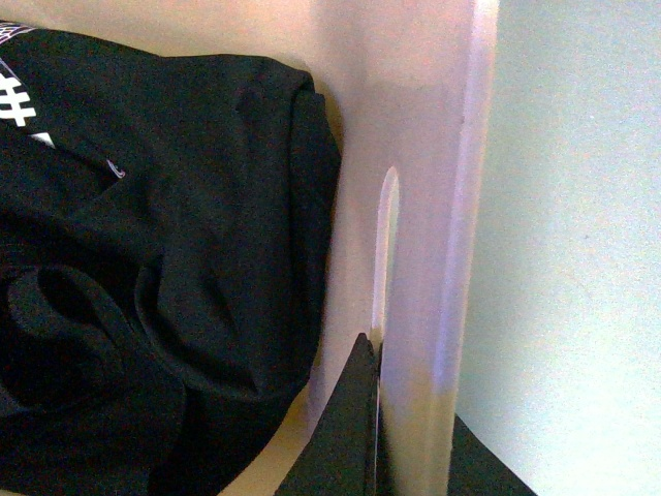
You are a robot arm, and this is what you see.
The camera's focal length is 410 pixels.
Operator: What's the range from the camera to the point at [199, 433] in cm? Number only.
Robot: 21.3
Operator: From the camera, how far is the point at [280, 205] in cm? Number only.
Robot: 16.7
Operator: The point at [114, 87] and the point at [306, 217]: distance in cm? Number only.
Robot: 10.9
